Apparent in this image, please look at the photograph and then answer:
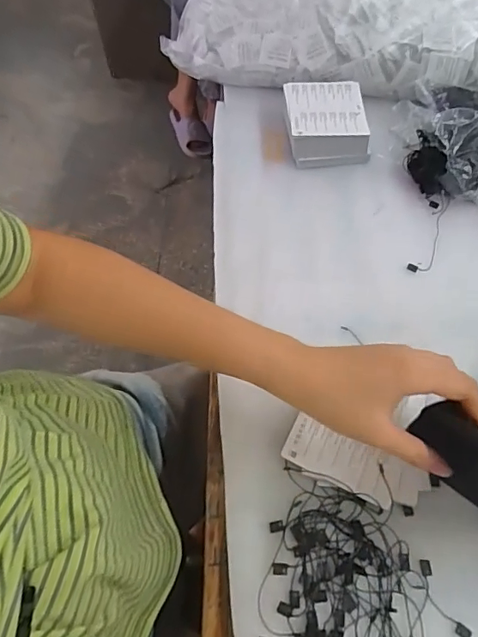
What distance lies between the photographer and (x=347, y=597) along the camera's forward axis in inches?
14.87

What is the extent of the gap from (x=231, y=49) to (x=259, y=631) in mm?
598

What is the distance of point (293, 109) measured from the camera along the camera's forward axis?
0.56 m

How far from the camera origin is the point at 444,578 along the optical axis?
38.1 cm

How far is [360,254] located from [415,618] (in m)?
0.31

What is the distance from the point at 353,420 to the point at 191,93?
5.266ft

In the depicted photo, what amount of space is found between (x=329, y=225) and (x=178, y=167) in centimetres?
118.3

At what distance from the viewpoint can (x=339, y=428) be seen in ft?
1.15

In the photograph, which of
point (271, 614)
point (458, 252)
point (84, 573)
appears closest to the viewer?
point (84, 573)

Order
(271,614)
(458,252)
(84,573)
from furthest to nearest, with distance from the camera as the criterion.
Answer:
1. (458,252)
2. (271,614)
3. (84,573)

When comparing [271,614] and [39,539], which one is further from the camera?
[271,614]

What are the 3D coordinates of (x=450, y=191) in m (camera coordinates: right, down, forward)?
(0.237, -0.143, 0.522)

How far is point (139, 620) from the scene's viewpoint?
391mm

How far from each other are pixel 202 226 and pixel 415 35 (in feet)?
3.64

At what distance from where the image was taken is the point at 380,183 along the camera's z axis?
553 millimetres

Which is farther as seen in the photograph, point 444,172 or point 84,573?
point 444,172

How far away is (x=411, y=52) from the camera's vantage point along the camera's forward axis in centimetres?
55.7

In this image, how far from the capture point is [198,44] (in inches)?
24.45

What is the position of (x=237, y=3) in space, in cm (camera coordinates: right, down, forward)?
(-0.2, -42.7, 61.9)

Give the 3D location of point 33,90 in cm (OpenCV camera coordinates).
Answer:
(-78.7, -88.7, 187.4)

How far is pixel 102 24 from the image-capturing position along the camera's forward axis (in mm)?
1700

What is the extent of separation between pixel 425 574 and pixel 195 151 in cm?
135.3

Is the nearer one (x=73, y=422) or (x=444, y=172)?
(x=73, y=422)
